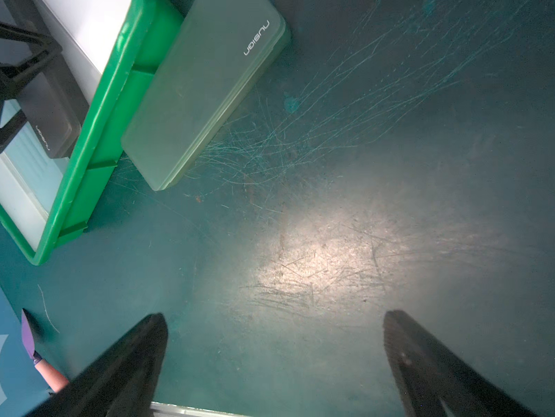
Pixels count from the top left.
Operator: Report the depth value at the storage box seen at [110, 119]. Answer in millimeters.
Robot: ~216 millimeters
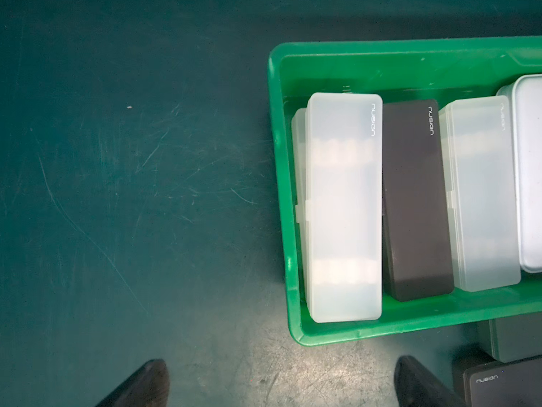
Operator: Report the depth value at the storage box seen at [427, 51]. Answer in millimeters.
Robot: ~216 millimeters
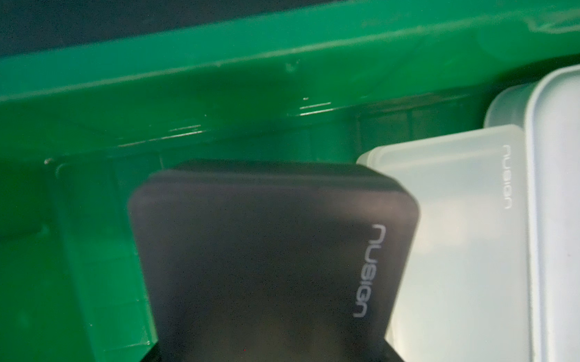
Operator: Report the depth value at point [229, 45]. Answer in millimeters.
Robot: ~61 millimeters
